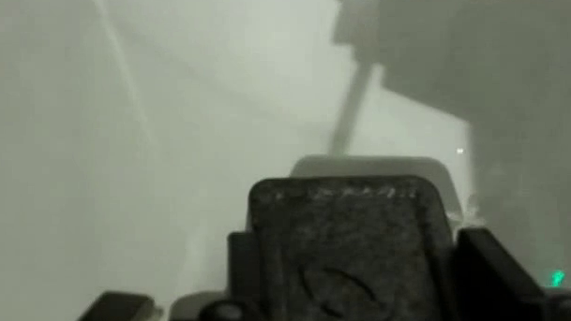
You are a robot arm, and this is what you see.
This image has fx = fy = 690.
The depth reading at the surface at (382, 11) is 0.35 metres.
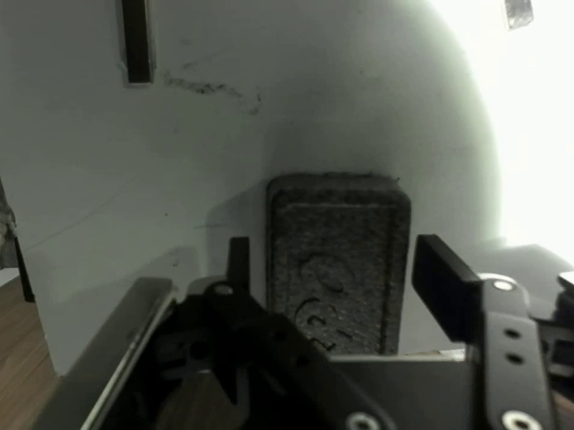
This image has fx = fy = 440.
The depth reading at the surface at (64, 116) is 0.18 metres.
